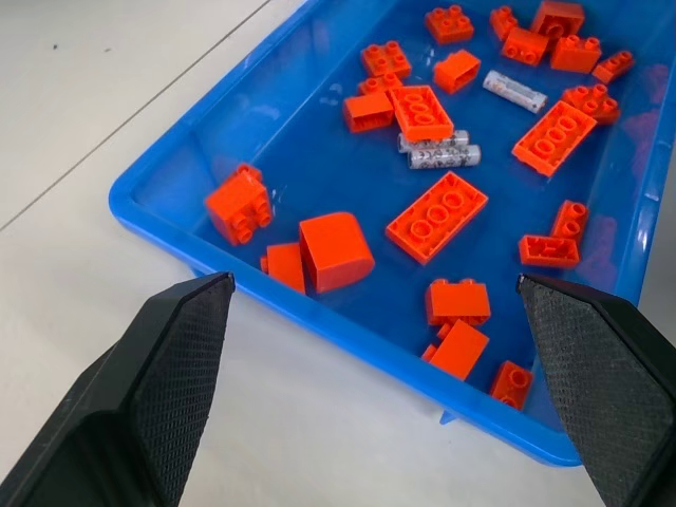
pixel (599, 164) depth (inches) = 10.7
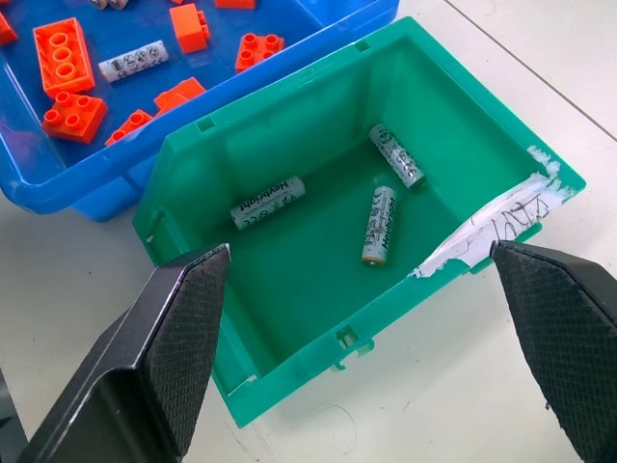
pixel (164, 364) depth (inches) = 2.4
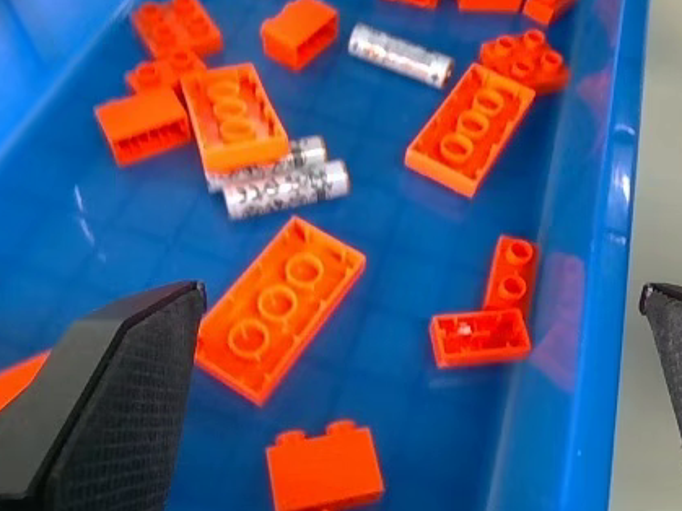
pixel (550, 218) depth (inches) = 9.1
